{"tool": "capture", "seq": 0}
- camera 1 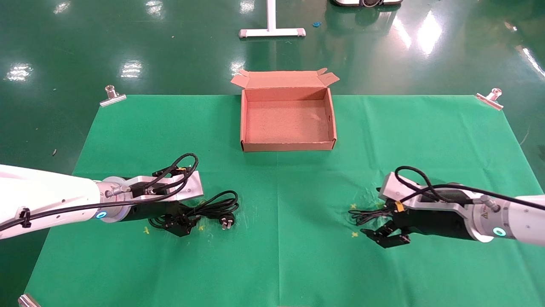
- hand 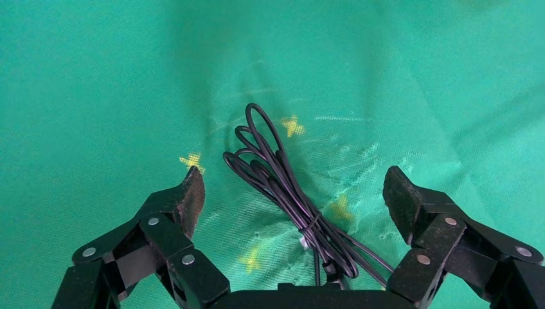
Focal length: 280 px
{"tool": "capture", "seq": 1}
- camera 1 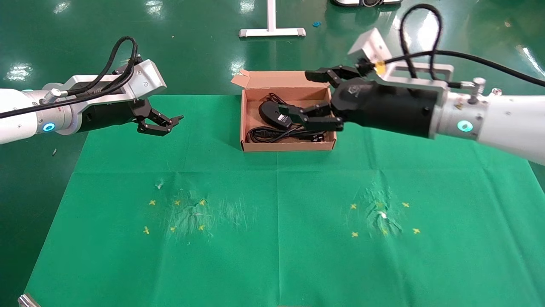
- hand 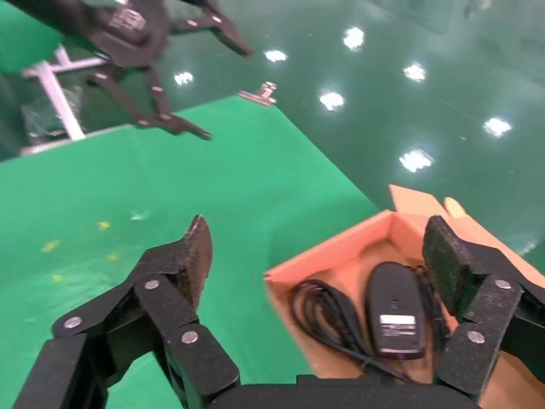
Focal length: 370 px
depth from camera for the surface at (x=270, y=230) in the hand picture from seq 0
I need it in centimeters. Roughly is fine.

Around 17 centimeters.

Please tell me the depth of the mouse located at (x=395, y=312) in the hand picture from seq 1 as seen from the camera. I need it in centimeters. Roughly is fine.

Around 38 centimeters.

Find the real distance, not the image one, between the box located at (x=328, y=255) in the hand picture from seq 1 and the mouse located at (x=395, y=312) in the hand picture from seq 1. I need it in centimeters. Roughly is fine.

Around 10 centimeters.

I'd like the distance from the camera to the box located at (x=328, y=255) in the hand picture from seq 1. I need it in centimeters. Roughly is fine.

Around 43 centimeters.

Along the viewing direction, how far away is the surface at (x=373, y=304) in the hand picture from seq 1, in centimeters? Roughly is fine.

Around 39 centimeters.

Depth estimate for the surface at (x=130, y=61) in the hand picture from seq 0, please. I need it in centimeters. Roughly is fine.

Around 18 centimeters.

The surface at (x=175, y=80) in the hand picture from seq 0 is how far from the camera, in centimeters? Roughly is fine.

Around 18 centimeters.

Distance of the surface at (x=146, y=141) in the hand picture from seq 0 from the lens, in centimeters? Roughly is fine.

Around 17 centimeters.

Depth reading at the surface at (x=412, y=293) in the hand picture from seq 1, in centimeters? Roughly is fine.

Around 40 centimeters.

